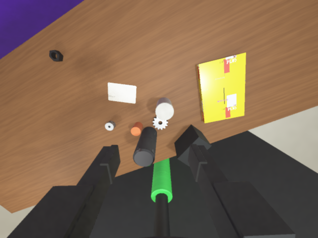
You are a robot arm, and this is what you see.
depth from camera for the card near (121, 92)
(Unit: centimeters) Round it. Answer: Roughly 34 cm.
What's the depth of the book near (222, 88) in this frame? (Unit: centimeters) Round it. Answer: Roughly 31 cm.
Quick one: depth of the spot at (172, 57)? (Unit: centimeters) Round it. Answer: Roughly 31 cm.
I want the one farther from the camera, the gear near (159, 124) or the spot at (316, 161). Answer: The spot at (316, 161).
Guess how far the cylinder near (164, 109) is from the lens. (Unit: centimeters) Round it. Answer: Roughly 28 cm.
